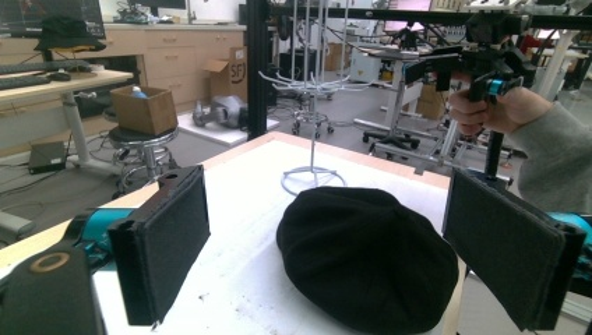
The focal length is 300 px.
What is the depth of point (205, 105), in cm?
346.5
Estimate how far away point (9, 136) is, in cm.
173.5
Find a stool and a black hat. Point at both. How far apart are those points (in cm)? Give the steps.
Stool: at (129, 141), depth ≈ 142.9 cm
Black hat: at (370, 264), depth ≈ 34.6 cm
Difference across the image ≈ 90.7 cm
Depth difference = 142.9 − 34.6 = 108.3 cm
Total distance = √(difference across the image² + depth difference²) = √(90.7² + 108.3²) = 141.3 cm
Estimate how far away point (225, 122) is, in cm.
282.0
